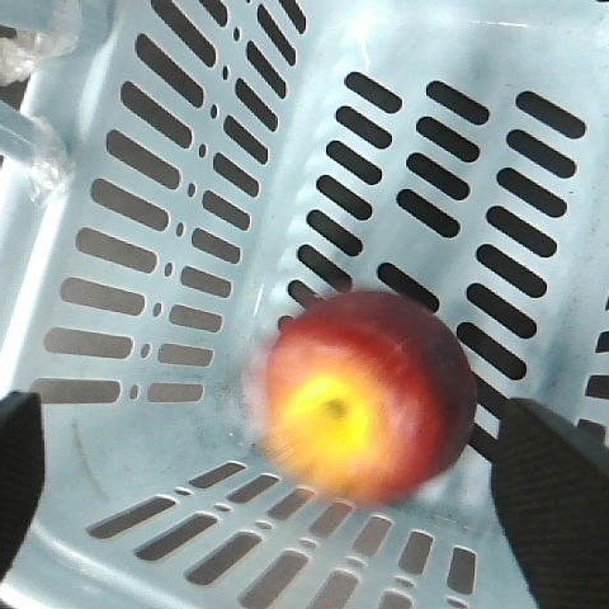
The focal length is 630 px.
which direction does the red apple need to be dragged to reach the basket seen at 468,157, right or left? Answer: Right.
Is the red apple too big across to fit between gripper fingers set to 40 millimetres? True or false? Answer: True.
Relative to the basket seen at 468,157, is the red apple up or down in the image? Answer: Down.
